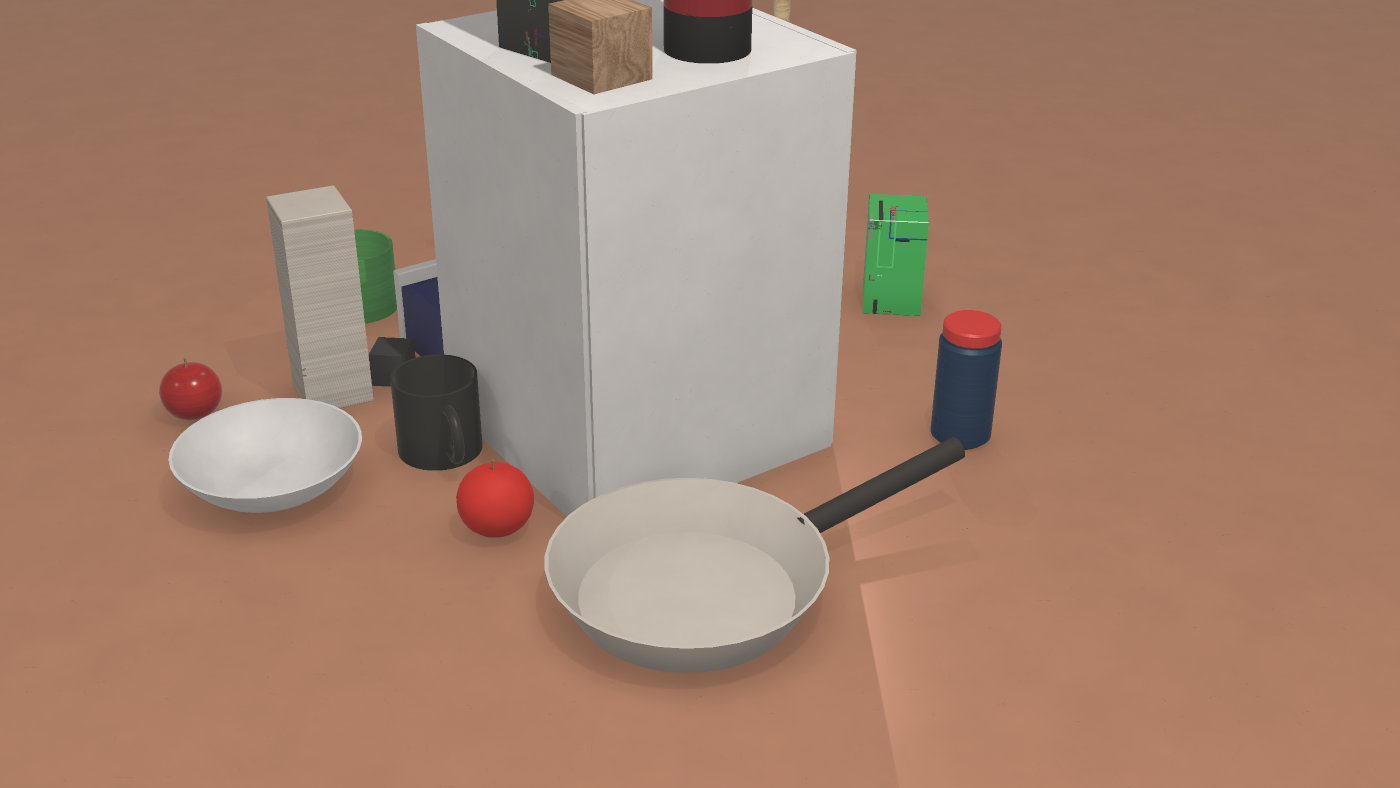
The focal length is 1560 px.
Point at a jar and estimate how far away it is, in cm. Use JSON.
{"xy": [966, 378], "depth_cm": 149.8}
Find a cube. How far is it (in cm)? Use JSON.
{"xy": [601, 43], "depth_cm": 123.4}
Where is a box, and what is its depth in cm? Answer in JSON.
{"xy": [895, 254], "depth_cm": 175.5}
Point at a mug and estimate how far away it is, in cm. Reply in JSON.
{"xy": [436, 418], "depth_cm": 147.7}
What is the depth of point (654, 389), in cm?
137.7
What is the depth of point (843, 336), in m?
1.748
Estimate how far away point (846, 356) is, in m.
1.709
